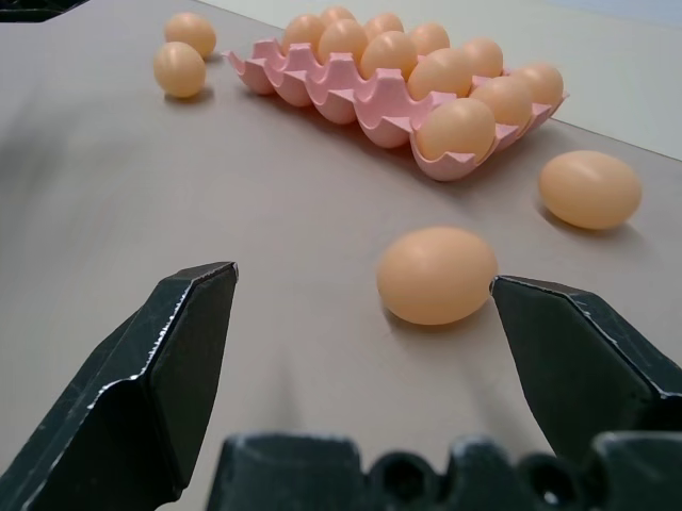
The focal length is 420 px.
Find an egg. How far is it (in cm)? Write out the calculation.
Location: (437, 272)
Edges: (436, 227), (436, 324)
Span in the image = 324 − 227 = 97 px
Actual span ≈ 3.9 cm
Distance = focal length × actual span ÷ span in the image = 420 × 3.9 ÷ 97 = 16.9 cm
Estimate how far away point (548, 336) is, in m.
0.079
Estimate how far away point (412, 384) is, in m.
0.154
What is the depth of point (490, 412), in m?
0.146
